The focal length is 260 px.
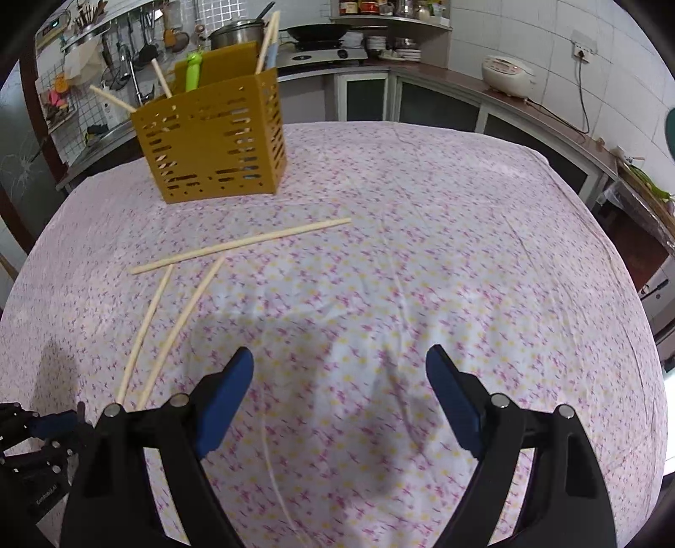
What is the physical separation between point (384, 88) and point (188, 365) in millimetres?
1389

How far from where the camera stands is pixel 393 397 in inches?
5.52

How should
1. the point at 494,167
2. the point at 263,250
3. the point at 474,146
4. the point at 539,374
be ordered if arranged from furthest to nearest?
the point at 474,146 > the point at 494,167 > the point at 263,250 > the point at 539,374

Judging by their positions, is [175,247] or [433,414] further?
[175,247]

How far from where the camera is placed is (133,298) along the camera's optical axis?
18.1 centimetres

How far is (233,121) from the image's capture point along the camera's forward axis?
196 millimetres

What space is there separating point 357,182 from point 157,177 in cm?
23.5

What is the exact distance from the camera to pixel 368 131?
0.35 meters

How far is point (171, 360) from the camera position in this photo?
15.1 centimetres

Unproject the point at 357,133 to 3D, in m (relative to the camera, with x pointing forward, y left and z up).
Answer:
(0.347, -0.029, 0.215)

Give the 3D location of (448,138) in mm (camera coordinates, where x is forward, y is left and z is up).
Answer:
(350, -178, 225)

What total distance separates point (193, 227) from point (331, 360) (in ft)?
0.63

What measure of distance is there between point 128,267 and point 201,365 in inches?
5.90

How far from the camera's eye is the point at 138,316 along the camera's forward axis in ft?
0.56

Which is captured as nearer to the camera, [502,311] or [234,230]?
[502,311]

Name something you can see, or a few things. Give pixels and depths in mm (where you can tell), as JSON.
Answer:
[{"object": "round table", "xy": [464, 252], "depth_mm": 207}, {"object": "rice cooker", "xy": [508, 76]}, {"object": "green-handled utensil", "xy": [193, 70]}, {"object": "holder", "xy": [210, 139], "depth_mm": 207}]

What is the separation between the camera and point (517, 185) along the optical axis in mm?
279

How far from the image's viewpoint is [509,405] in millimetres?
64
